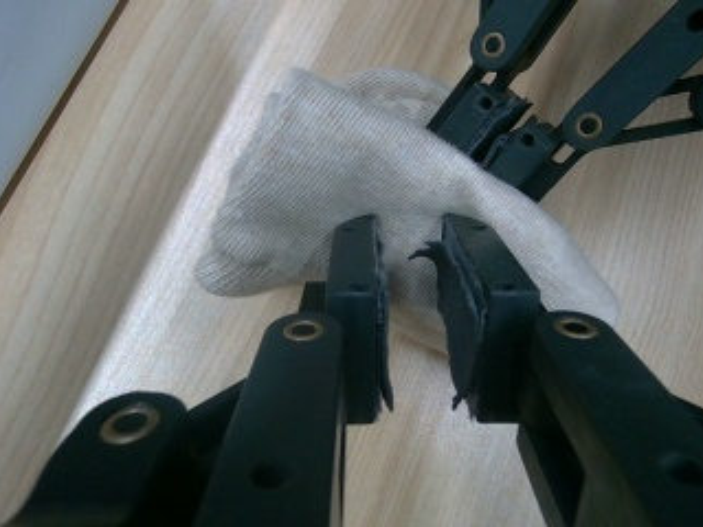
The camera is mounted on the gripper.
point 36,55 or point 69,475 in front ... Point 69,475.
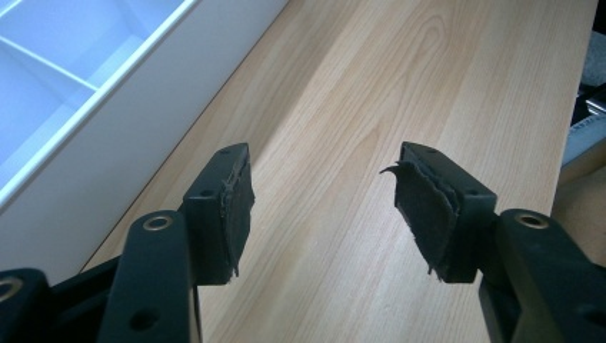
point 505,37 or point 177,40 in front ... Point 177,40.
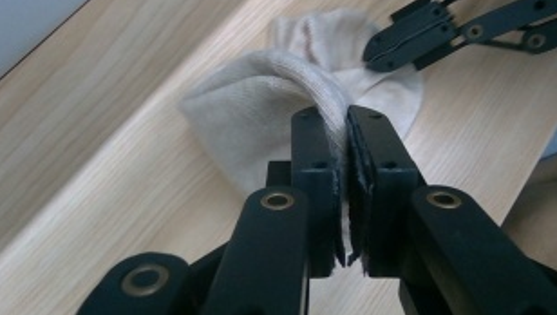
point 26,73 or point 530,15 in front ... Point 530,15.
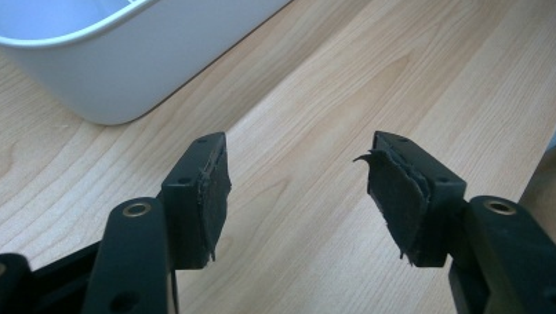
point 400,32 or point 170,141 in front ... Point 170,141.
